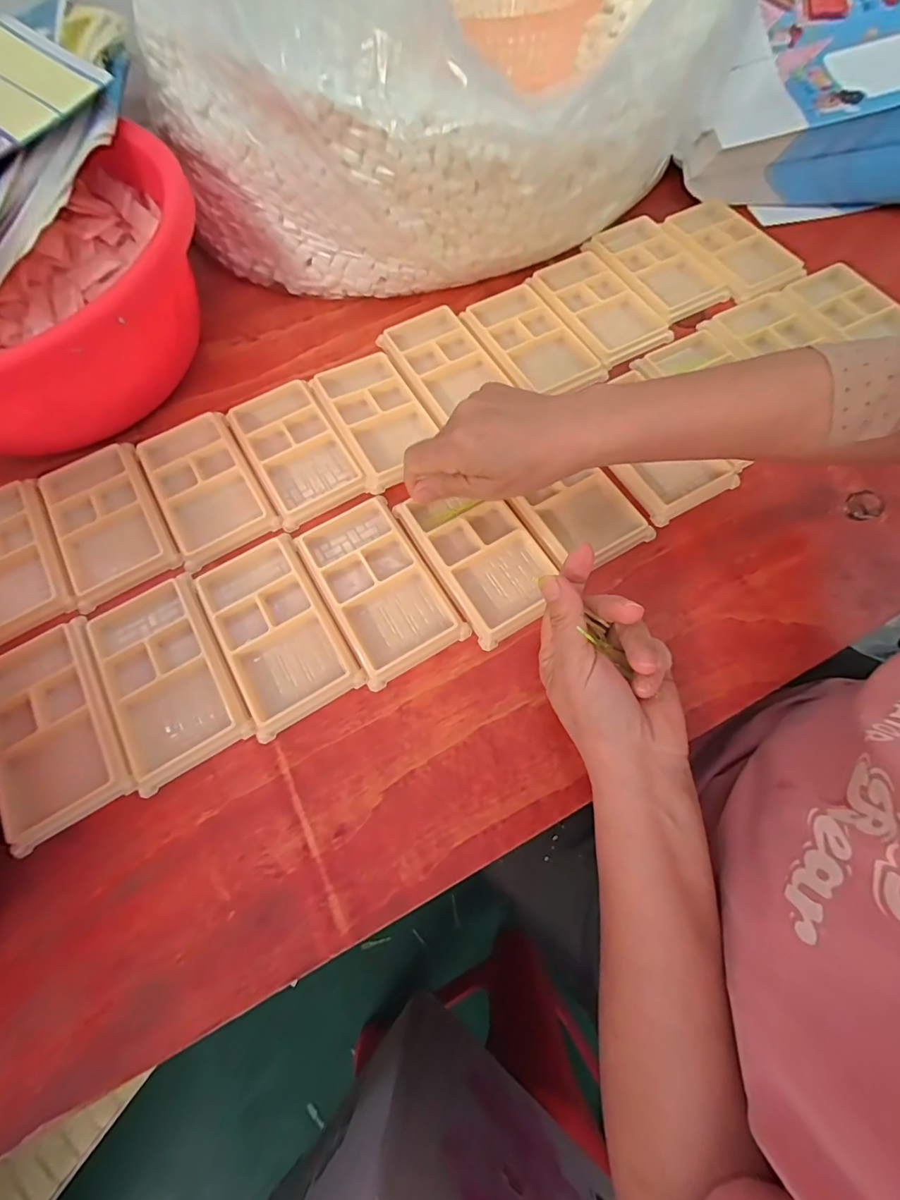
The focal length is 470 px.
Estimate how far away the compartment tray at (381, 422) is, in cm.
40.2
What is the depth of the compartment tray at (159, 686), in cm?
32.4
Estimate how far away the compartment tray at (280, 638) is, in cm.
33.6
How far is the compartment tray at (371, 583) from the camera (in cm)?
35.0
